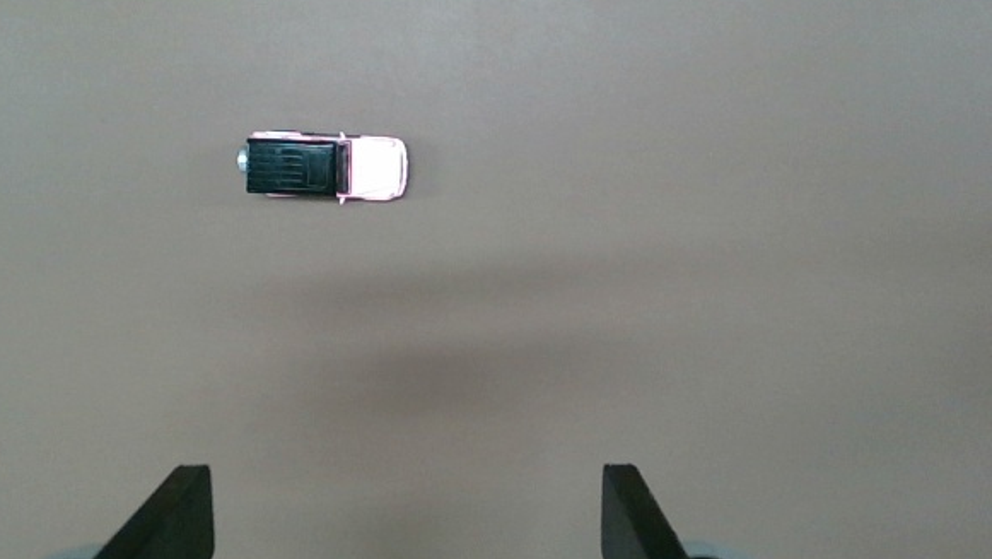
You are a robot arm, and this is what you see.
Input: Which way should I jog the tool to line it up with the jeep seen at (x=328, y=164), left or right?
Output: left
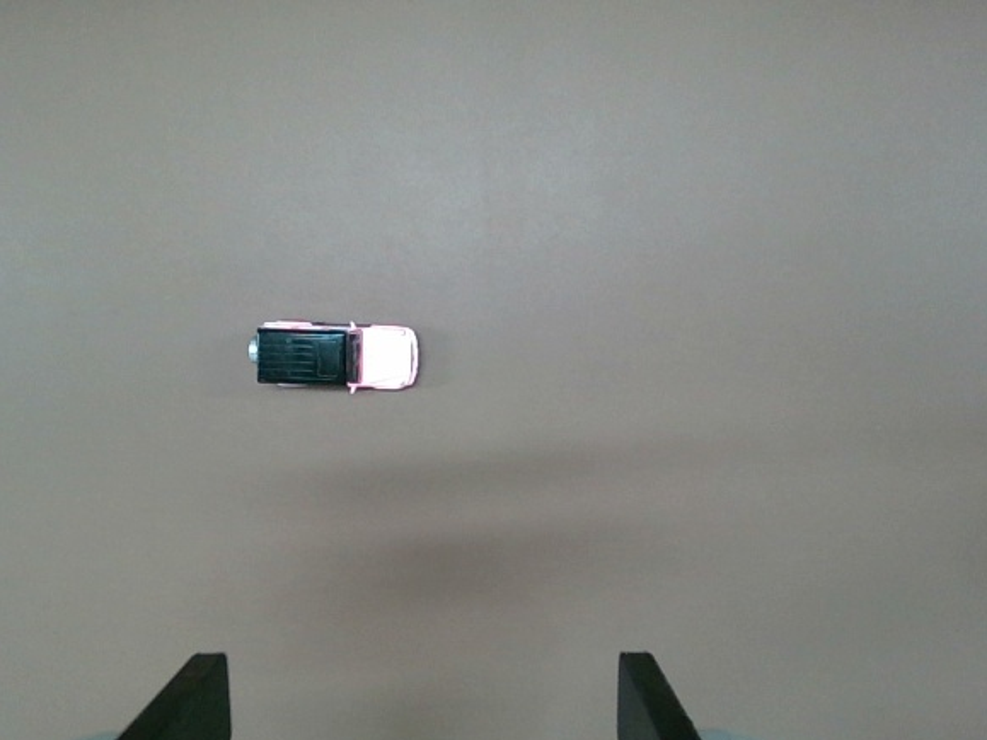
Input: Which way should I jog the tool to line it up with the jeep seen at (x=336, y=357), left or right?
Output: left
